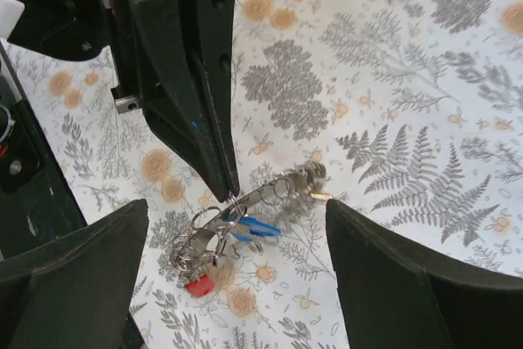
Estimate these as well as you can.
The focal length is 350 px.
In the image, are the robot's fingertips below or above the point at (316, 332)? Above
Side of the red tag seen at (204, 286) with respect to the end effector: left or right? Left
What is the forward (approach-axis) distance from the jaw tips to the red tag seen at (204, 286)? Approximately 53 millimetres
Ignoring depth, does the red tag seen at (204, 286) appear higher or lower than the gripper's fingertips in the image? Lower
